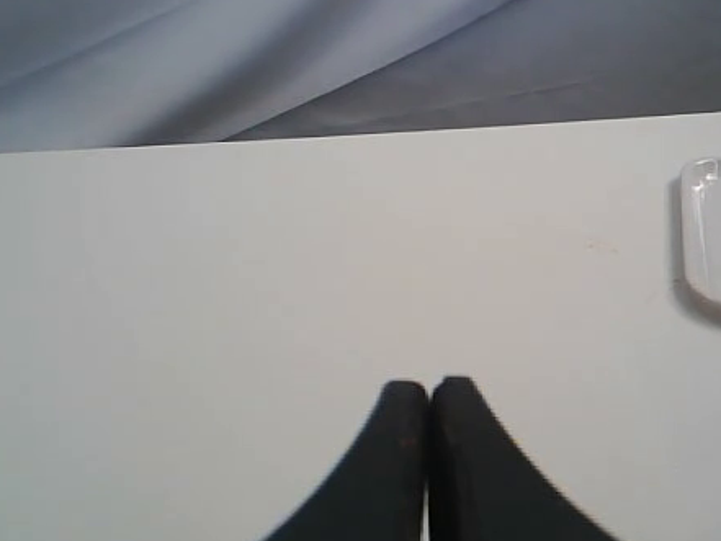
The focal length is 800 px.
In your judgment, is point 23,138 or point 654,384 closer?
point 654,384

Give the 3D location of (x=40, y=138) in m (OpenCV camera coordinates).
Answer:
(-0.444, -0.185, 1.165)

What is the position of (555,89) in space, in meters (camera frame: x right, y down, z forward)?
(0.290, -0.271, 1.178)

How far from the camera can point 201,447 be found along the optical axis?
0.39 m

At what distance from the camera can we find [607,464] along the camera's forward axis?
351mm

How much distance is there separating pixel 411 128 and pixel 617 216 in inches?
27.62

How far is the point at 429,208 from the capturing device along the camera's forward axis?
56.0 centimetres

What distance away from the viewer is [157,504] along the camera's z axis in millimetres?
361

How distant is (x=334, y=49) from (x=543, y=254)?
71.0 centimetres

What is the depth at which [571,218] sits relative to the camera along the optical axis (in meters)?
0.53

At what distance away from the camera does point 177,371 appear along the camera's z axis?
1.435 ft

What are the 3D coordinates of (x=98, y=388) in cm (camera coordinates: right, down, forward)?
(-13.5, 6.1, 43.2)

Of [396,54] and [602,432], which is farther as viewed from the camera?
[396,54]

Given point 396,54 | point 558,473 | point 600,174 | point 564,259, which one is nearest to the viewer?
point 558,473

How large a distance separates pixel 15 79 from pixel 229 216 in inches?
27.19

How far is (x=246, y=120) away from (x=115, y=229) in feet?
2.06

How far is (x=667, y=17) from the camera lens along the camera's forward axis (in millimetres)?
1127

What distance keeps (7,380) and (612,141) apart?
1.492ft

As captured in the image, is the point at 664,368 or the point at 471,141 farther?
the point at 471,141

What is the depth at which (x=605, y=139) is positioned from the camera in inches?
24.80

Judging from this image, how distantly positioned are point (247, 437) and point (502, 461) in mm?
305

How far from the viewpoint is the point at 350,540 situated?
3.17 inches

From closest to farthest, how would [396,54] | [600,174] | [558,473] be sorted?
[558,473] < [600,174] < [396,54]
